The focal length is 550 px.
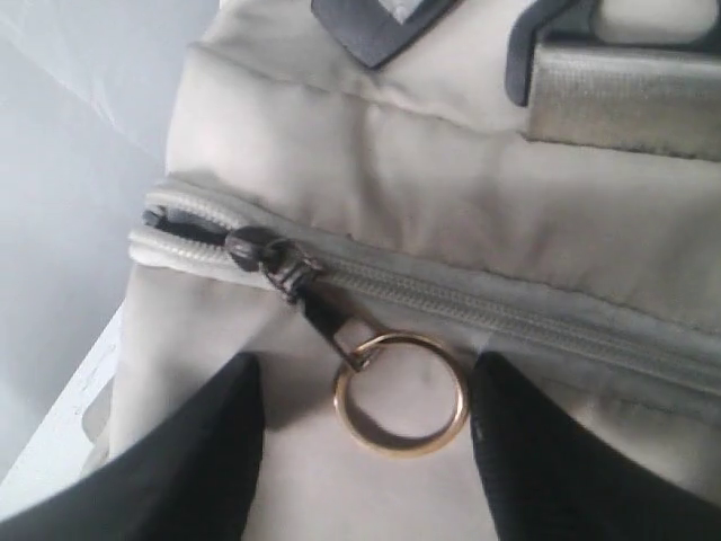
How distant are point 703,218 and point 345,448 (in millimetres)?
85

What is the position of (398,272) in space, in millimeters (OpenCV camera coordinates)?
(8, 6, 117)

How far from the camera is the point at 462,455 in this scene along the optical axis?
11.8 cm

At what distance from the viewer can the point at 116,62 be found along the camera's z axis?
0.536 m

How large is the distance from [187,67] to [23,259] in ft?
1.536

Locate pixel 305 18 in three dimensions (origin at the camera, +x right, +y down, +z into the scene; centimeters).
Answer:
(-1.2, -5.0, 12.3)

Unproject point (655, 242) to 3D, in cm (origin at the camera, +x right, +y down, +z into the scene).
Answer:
(5.7, -0.1, 10.8)

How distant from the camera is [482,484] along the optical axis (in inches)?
4.39

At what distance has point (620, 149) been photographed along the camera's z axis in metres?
0.110

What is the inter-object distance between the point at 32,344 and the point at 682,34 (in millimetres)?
566

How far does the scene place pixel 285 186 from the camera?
11.9cm

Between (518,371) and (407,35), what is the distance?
71mm

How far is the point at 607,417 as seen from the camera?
4.36 inches

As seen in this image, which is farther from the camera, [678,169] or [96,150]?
[96,150]

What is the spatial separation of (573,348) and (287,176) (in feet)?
0.224

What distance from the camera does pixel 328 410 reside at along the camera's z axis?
0.397 feet

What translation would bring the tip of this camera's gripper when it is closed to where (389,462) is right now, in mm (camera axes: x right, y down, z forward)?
(5, 15, 0)

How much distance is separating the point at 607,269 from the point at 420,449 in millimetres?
53

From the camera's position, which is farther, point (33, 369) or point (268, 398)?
point (33, 369)

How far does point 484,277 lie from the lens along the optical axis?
0.116 m

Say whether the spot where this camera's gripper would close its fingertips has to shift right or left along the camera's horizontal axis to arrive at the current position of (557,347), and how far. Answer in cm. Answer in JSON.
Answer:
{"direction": "right", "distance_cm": 3.8}

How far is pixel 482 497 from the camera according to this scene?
11.7cm

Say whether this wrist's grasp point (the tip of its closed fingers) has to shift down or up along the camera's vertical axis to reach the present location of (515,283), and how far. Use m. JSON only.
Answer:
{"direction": "up", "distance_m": 0.024}

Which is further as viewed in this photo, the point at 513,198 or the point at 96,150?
the point at 96,150

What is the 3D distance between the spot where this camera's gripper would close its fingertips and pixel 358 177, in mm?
47
